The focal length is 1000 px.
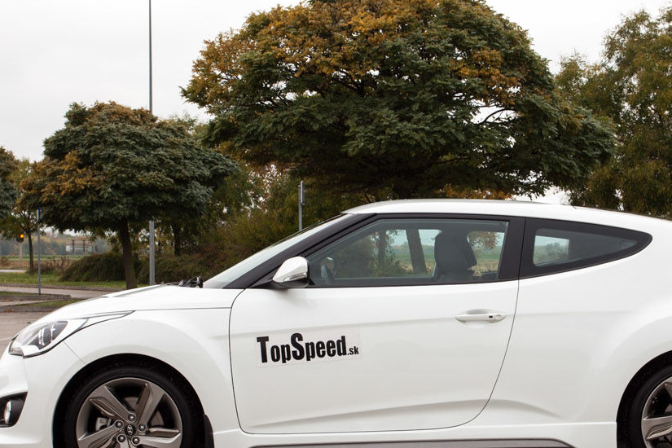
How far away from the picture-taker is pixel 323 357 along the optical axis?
5.30 m

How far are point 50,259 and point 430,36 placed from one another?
199ft

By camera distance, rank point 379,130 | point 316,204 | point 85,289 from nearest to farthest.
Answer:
point 379,130 < point 85,289 < point 316,204

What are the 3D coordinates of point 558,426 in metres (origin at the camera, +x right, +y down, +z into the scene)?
(1.20, 1.09, 5.27)

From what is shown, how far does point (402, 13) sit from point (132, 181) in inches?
385

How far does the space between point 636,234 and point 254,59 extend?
52.5 feet

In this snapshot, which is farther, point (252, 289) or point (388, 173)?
point (388, 173)

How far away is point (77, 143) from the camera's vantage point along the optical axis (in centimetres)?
2821

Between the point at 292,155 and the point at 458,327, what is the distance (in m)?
16.5

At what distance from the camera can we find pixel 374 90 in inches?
825

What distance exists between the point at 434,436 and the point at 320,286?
1.02 m

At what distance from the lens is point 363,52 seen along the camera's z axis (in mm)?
20348

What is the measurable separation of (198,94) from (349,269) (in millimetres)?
20101

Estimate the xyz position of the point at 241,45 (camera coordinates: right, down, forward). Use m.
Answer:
(-2.23, -4.23, 24.23)

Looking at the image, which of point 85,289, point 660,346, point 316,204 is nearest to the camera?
point 660,346

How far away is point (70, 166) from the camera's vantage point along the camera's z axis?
27.6m

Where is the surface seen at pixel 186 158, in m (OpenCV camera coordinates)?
(-4.14, -1.80, 28.19)

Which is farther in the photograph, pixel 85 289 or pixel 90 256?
pixel 90 256

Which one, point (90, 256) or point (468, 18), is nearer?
point (468, 18)

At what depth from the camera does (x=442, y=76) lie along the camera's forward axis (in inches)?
779

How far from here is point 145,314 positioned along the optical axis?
5.43m

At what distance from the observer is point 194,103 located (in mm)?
25306

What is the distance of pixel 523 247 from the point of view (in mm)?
5487
